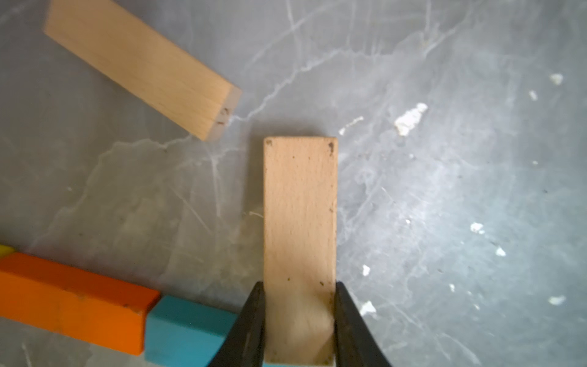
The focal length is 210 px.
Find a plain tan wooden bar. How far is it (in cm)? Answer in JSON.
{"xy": [300, 162], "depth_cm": 7.8}
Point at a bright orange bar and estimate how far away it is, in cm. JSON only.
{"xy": [82, 305], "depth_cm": 10.7}
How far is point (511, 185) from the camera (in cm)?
9.2
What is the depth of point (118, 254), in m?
0.116
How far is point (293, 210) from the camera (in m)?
0.080
